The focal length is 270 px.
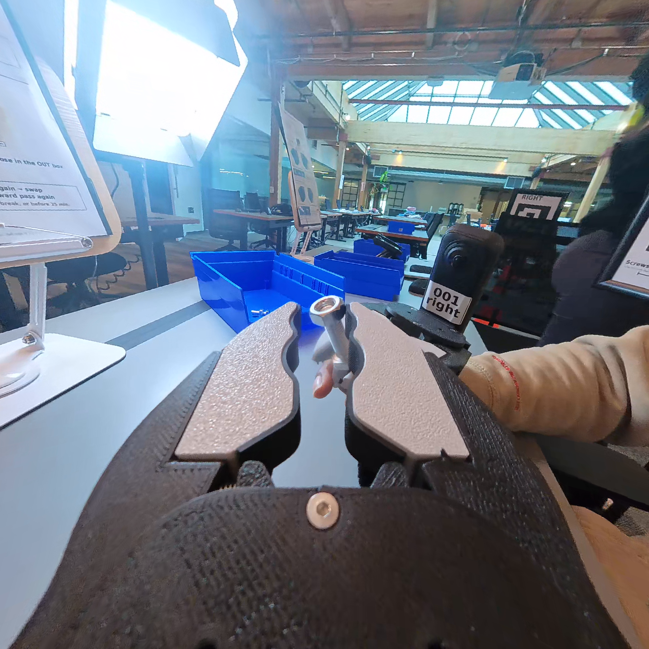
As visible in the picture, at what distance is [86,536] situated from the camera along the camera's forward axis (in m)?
0.049

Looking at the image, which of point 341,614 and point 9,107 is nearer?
point 341,614

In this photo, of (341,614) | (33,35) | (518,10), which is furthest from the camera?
(518,10)

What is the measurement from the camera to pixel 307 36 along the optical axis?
396.8cm

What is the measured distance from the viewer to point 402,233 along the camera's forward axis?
2937 millimetres

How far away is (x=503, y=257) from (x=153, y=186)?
5.243m

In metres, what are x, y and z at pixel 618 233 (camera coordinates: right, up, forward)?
(0.678, 0.209, 0.628)

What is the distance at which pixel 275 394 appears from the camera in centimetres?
7.8

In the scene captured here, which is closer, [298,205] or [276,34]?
[298,205]

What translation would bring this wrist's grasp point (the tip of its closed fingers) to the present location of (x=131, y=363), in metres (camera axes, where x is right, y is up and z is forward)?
(-0.270, -0.064, 0.238)

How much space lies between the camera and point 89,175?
1.167 feet

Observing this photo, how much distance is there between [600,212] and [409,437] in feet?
3.073

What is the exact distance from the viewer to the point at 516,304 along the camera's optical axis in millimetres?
1354

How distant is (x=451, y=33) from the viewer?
3.669m

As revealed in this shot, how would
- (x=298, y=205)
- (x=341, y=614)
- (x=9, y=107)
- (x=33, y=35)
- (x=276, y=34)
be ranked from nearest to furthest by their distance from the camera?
(x=341, y=614)
(x=9, y=107)
(x=33, y=35)
(x=298, y=205)
(x=276, y=34)

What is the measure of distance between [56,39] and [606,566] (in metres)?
0.825

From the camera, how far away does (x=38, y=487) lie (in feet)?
0.721

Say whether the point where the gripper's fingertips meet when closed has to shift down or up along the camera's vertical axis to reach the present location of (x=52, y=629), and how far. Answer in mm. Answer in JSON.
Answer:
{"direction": "down", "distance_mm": 53}

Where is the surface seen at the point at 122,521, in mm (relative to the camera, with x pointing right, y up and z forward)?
(-38, -37, 52)

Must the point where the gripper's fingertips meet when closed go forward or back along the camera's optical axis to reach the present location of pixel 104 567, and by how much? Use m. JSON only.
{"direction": "back", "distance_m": 0.099}

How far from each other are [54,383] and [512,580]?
449mm

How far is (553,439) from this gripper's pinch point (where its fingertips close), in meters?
0.494

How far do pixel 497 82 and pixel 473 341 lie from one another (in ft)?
16.113

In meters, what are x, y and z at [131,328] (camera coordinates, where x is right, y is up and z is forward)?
(-0.335, -0.006, 0.472)

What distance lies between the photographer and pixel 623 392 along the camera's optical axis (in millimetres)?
291

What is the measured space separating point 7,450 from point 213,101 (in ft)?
2.020

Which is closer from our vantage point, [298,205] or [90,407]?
[90,407]
